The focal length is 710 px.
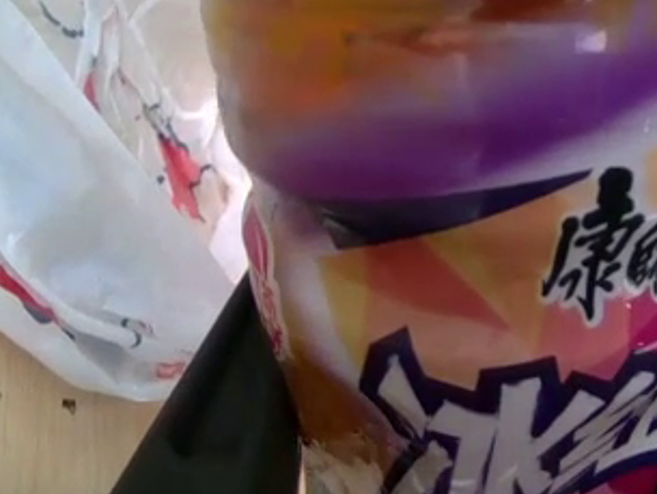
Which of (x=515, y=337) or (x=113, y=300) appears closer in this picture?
(x=515, y=337)

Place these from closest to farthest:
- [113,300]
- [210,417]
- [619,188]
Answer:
1. [619,188]
2. [210,417]
3. [113,300]

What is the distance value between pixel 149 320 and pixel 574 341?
169 mm

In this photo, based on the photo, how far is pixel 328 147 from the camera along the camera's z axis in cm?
6.4

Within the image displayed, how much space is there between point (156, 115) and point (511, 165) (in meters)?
0.305

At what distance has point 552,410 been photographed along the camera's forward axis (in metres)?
0.071

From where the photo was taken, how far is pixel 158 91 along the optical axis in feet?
1.169

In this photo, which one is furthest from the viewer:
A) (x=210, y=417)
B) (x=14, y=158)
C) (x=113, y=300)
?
(x=113, y=300)

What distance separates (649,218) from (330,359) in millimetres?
36

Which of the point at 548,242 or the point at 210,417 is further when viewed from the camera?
the point at 210,417

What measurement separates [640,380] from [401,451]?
0.027 m

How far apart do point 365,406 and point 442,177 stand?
2.9 centimetres

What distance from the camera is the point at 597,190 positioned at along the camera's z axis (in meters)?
0.060

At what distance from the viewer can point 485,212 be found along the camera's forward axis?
6.2 centimetres

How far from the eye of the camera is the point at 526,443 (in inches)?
2.87

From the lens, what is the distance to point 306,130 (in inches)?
2.52

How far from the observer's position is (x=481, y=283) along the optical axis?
0.065 m

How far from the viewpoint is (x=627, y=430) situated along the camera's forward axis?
0.242ft

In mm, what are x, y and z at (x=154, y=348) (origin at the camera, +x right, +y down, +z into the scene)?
(-52, 31, 220)

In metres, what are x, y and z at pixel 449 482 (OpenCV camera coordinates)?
(0.014, 0.026, 0.077)

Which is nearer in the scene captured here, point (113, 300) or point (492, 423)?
point (492, 423)

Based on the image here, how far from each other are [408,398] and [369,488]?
18 mm

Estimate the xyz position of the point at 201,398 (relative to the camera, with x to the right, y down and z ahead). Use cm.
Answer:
(-1.5, 1.9, 8.9)
